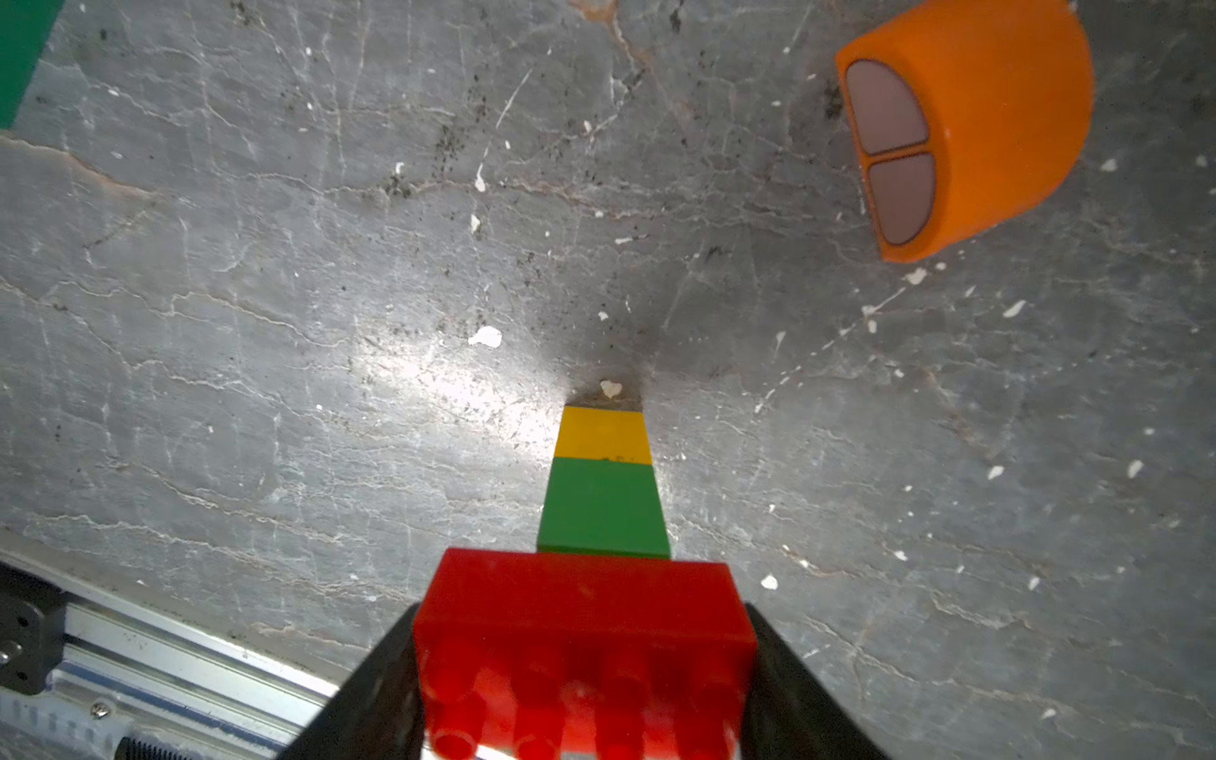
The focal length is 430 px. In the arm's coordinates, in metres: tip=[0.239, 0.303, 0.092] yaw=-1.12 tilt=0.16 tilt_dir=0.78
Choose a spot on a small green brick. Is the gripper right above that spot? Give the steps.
Small green brick: at (601, 515)
Going straight down, the gripper lands at: (588, 624)
Offset right in the image ≈ 0.002 m
Offset up in the image ≈ 0.013 m
Image right, in the arm's axes = (cos(yaw), sin(yaw)) = (cos(-1.12), sin(-1.12)) = (0.436, -0.900)
Image up, in the arm's axes = (-sin(yaw), cos(yaw)) = (0.900, 0.436)
Move = offset right × image right + offset up × image up = 0.002 × (0.436, -0.900) + 0.013 × (0.900, 0.436) = (0.013, 0.004) m
Goal = tip + move = (0.239, 0.303) + (0.013, 0.004) = (0.252, 0.307) m
Distance to move = √(0.013² + 0.004²) = 0.014 m
Lined up (within 0.02 m)? 0.014 < 0.02, so yes
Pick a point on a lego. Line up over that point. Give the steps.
Lego: at (597, 655)
Going straight down, the gripper lands at: (588, 624)
Offset right in the image ≈ 0.002 m
Offset up in the image ≈ 0.008 m (measured parallel to the ground, though from here the point appears below the landing spot)
Image right, in the arm's axes = (cos(yaw), sin(yaw)) = (cos(-1.12), sin(-1.12)) = (0.436, -0.900)
Image up, in the arm's axes = (-sin(yaw), cos(yaw)) = (0.900, 0.436)
Move = offset right × image right + offset up × image up = 0.002 × (0.436, -0.900) + 0.008 × (0.900, 0.436) = (0.008, 0.002) m
Goal = tip + move = (0.239, 0.303) + (0.008, 0.002) = (0.247, 0.305) m
Distance to move = √(0.008² + 0.002²) = 0.008 m
Lined up to begin with (within 0.02 m)? 0.008 < 0.02, so yes
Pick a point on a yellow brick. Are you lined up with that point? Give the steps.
Yellow brick: at (601, 434)
Going straight down, the gripper lands at: (588, 624)
Offset right in the image ≈ 0.001 m
Offset up in the image ≈ 0.015 m
Image right, in the arm's axes = (cos(yaw), sin(yaw)) = (cos(-1.12), sin(-1.12)) = (0.436, -0.900)
Image up, in the arm's axes = (-sin(yaw), cos(yaw)) = (0.900, 0.436)
Move = offset right × image right + offset up × image up = 0.001 × (0.436, -0.900) + 0.015 × (0.900, 0.436) = (0.014, 0.006) m
Goal = tip + move = (0.239, 0.303) + (0.014, 0.006) = (0.253, 0.309) m
Distance to move = √(0.014² + 0.006²) = 0.015 m
Lined up (within 0.02 m)? 0.015 < 0.02, so yes
